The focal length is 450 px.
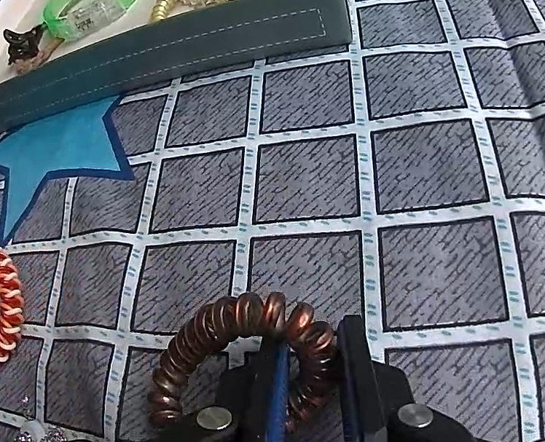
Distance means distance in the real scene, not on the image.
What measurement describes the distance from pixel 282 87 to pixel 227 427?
0.14 meters

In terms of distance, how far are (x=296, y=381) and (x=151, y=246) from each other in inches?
3.10

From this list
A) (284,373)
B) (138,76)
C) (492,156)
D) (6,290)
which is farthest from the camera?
(138,76)

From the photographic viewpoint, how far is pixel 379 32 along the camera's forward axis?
0.601 feet

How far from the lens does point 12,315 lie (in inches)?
6.28

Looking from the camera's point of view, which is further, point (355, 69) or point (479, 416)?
point (355, 69)

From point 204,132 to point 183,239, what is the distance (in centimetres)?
5.0

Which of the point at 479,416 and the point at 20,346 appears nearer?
the point at 479,416

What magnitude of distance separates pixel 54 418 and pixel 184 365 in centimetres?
7.2

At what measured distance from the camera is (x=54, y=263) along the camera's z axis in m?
0.18

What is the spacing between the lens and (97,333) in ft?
0.50

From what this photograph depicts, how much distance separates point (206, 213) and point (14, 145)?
149 millimetres

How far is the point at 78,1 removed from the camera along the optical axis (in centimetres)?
28.7

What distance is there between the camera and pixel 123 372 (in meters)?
0.14

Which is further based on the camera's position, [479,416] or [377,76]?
[377,76]

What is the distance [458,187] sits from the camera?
13.8 centimetres

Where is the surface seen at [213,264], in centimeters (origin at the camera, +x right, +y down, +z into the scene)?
(-2.1, 1.5, 15.4)

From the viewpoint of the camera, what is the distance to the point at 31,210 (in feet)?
0.65

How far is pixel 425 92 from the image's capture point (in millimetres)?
158

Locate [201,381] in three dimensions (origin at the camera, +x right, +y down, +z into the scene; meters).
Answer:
(-0.023, 0.050, 0.134)

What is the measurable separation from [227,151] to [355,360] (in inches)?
4.25

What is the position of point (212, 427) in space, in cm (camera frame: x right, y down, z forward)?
(-1.1, 3.6, 7.3)

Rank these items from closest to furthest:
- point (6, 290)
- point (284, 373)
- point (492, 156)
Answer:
point (284, 373)
point (492, 156)
point (6, 290)
